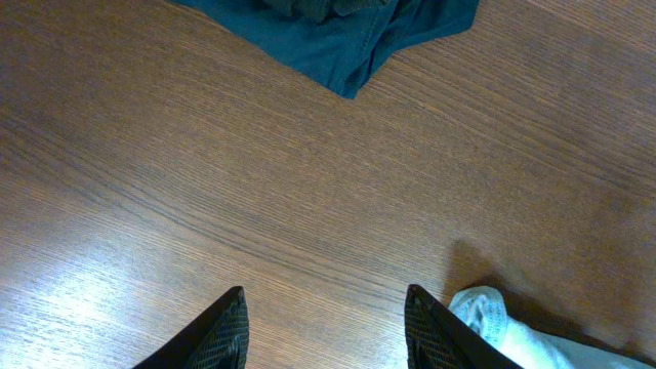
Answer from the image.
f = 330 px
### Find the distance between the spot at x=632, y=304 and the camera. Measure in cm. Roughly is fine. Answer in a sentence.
The range from the camera to the spot at x=632, y=304 is 29 centimetres.

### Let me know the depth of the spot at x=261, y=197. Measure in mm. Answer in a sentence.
Seen from the camera, the spot at x=261, y=197 lies at a depth of 276 millimetres.

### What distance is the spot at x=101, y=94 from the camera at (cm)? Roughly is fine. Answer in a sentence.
The z-distance from the camera to the spot at x=101, y=94 is 26 centimetres.

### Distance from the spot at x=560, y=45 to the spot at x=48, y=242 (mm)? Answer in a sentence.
From the spot at x=48, y=242 to the spot at x=560, y=45 it is 451 millimetres.

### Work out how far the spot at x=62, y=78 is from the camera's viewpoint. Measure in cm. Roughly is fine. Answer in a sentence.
In camera coordinates, the spot at x=62, y=78 has a depth of 26 centimetres.

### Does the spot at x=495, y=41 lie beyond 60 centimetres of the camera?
No

